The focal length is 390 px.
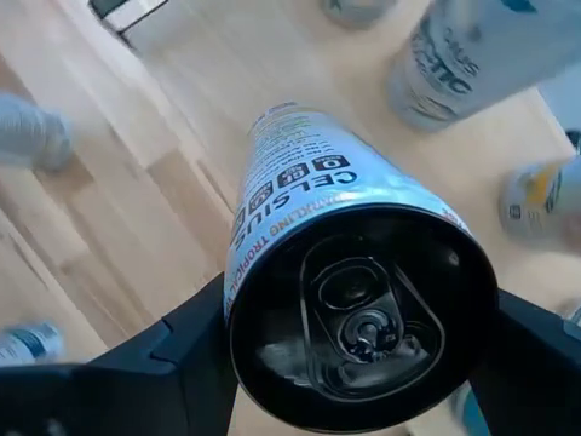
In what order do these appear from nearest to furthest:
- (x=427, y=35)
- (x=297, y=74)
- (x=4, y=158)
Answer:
(x=427, y=35) → (x=297, y=74) → (x=4, y=158)

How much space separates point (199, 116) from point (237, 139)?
0.027m

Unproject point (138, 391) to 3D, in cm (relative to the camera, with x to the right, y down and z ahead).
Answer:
(-1.9, 2.2, 5.0)

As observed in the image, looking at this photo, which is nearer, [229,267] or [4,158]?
[229,267]

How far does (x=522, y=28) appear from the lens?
10.9 cm

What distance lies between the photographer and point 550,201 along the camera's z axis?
189 mm

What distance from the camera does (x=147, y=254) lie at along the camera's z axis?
1.295 ft

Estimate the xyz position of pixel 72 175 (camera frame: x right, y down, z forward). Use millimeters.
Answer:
(-210, -42, 394)

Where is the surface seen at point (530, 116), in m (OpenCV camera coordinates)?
(0.155, -0.066, 0.241)

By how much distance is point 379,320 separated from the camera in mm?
78

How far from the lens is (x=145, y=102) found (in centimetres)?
39.1

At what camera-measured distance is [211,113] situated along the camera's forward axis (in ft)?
0.803

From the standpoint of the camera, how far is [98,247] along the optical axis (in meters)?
0.395

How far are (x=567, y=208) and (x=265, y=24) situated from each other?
7.78 inches

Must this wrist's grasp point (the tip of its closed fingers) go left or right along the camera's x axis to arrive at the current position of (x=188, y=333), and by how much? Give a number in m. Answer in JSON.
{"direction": "left", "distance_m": 0.037}

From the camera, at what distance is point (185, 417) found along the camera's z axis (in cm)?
6.4

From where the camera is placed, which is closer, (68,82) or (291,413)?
(291,413)

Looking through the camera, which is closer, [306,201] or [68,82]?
[306,201]

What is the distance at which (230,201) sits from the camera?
1.286 feet

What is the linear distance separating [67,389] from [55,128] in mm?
385

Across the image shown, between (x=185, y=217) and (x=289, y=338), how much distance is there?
1.086 ft

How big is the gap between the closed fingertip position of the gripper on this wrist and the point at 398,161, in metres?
0.155

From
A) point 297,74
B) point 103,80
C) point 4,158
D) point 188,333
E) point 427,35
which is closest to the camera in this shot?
point 188,333

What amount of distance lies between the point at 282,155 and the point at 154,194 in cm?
31.2

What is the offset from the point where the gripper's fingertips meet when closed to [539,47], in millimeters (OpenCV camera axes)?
(56, -70, 4)

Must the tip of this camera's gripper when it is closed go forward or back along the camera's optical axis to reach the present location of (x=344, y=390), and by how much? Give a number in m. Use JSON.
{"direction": "back", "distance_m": 0.028}

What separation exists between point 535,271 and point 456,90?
0.152 m
